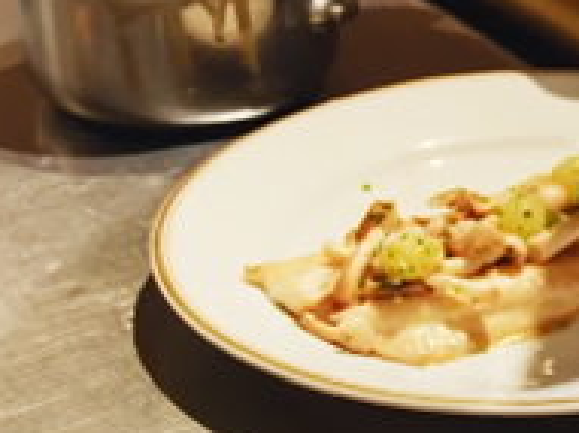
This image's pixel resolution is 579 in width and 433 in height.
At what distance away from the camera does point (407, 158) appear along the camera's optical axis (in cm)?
109

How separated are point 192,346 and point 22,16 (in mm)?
276

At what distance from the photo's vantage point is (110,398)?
3.03 ft

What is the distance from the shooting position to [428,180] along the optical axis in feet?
3.53

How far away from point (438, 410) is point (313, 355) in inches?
3.2

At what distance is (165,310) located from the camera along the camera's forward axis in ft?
3.25

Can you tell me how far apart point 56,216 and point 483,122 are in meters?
0.25

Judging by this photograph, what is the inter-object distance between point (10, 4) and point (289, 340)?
51 centimetres

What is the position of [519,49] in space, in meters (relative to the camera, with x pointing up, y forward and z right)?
(0.11, 1.30, 0.16)

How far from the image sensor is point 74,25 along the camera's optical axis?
43.4 inches

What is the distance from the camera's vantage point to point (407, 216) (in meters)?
1.03

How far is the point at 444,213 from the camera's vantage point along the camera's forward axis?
999 millimetres

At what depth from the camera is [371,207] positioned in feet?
3.33

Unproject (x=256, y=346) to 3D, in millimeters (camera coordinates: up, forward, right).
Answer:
(-61, 903, -15)

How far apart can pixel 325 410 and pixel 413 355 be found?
5 cm

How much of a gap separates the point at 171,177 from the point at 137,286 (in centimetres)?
12

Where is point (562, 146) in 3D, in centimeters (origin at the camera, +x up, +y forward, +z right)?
(4, 109, 16)

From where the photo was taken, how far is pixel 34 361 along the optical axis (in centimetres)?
95
